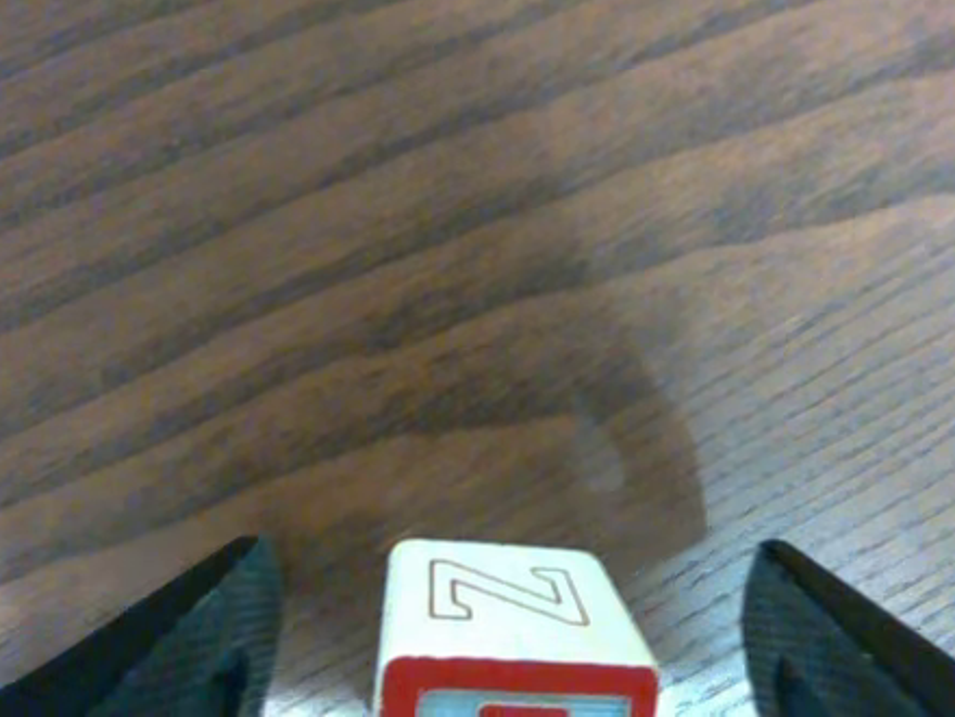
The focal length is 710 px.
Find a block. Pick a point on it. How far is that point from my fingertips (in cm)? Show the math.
Where the fingertips would meet: at (499, 576), depth ≈ 9.5 cm
Block: at (513, 642), depth ≈ 7.6 cm
Forward = object depth - fingertip depth = 7.6 - 9.5 = -1.9 cm
Right of the fingertips ≈ 0.2 cm
Down from the fingertips ≈ 0.0 cm
Distance = √(forward² + right² + down²) = √((-1.9)² + 0.2² + 0.0²) = 1.9 cm
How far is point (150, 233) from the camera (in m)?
0.095
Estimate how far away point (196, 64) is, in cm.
9.4
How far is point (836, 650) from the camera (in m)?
0.070
